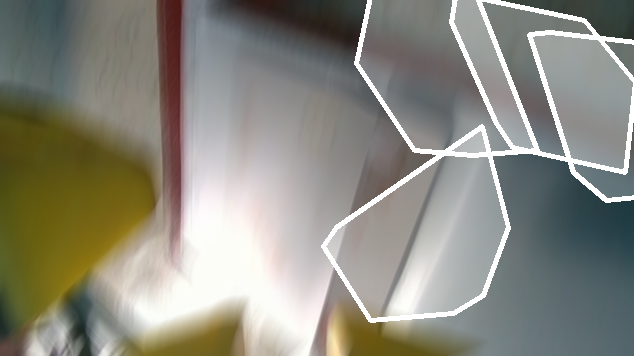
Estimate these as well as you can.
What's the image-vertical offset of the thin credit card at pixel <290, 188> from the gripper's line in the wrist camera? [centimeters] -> 2 centimetres up
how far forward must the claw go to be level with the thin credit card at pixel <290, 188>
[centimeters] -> about 3 centimetres
